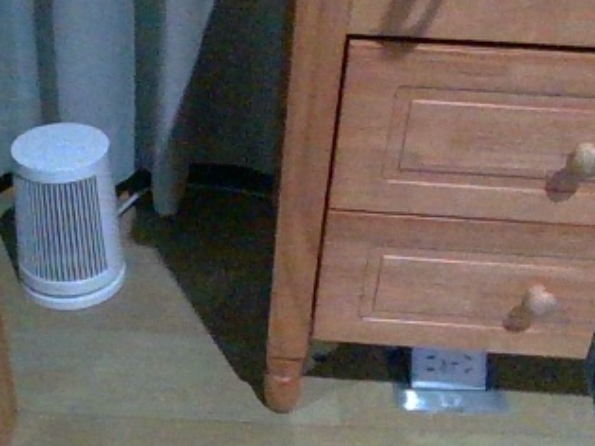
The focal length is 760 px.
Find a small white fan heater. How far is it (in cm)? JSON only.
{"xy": [67, 231], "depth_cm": 87.8}
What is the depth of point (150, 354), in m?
0.852
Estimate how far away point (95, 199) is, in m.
0.874
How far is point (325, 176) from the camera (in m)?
0.605
